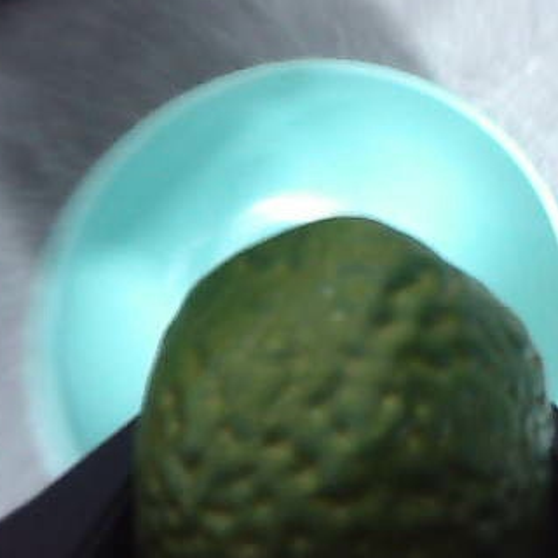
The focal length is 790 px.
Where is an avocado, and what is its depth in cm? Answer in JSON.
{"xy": [346, 428], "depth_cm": 7.6}
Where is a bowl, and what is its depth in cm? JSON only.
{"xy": [269, 149], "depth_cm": 20.5}
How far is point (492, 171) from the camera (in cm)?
19.2
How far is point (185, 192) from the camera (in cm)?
20.3
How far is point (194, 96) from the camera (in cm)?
18.0
